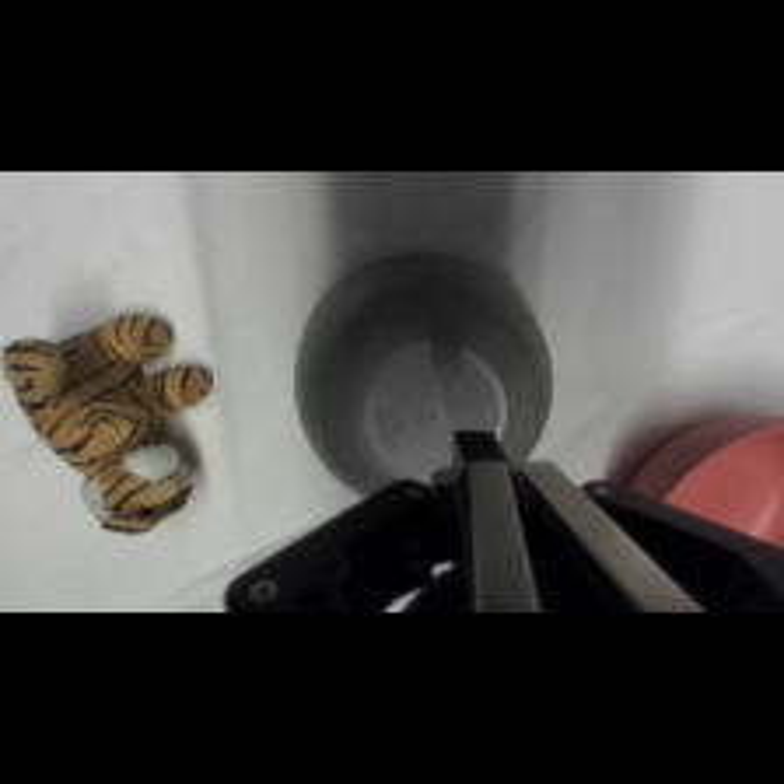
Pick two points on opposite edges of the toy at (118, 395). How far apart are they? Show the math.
Actual span ≈ 11.9 cm
Edges: (78, 337), (187, 495)
Apparent span = √((187 - 78)² + (495 - 337)²) = 192 px
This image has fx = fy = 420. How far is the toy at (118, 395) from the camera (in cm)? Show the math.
Depth = focal length · actual span / apparent span = 420 · 11.9 / 192 = 26.0 cm
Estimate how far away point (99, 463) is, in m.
0.252
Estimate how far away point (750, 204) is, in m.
0.274
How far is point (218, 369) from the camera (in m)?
0.290
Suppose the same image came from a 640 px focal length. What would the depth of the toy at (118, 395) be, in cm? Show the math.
Depth = focal length · actual span / apparent span = 640 · 11.9 / 192 = 39.7 cm
